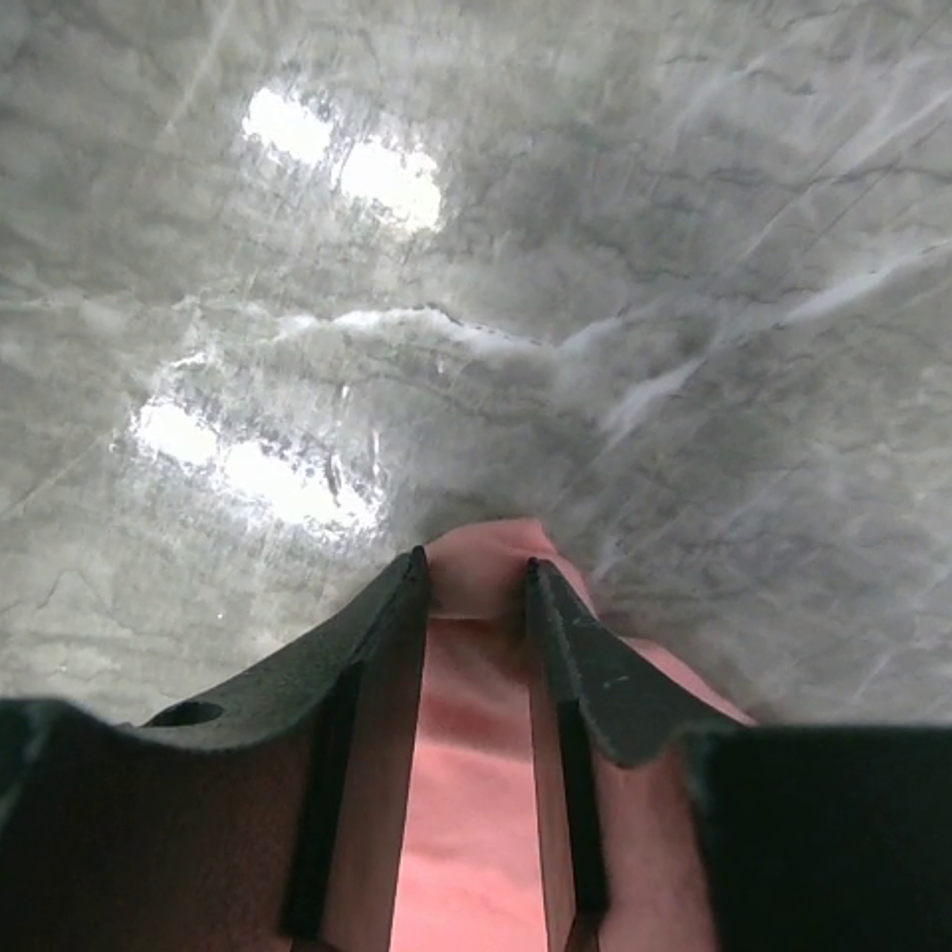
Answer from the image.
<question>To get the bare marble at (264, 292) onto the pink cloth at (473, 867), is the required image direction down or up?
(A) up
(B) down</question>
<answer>(B) down</answer>
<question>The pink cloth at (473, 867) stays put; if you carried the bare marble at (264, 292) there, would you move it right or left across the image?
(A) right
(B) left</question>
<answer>(A) right</answer>
